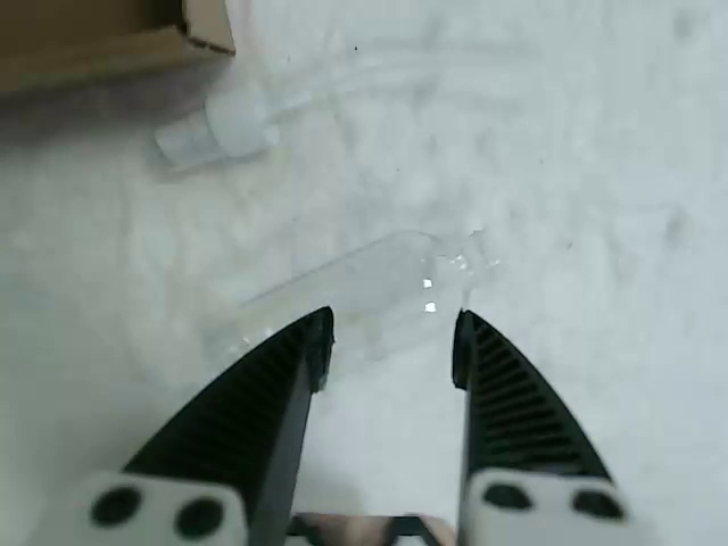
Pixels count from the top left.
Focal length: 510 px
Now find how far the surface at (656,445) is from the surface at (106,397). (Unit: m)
About 0.249 meters
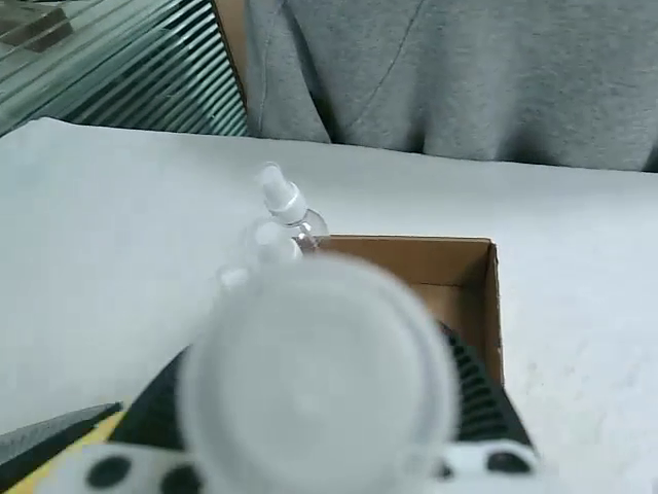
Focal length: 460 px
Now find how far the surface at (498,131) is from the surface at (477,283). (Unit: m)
About 0.165 meters
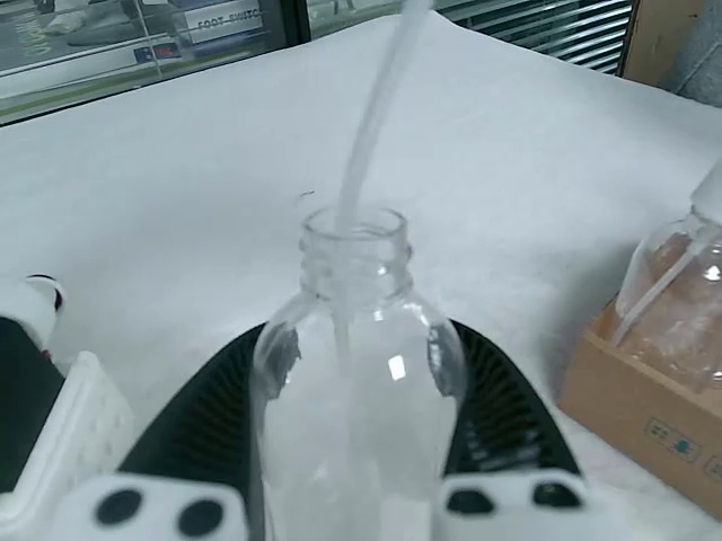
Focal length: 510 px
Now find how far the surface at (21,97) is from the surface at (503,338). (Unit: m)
About 0.768 meters
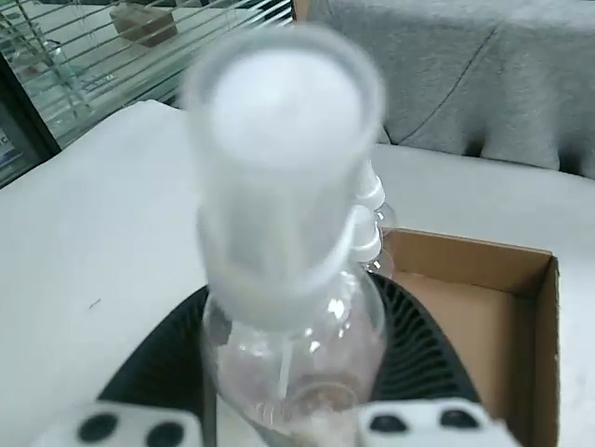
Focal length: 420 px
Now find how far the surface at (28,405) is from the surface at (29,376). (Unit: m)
About 0.028 meters
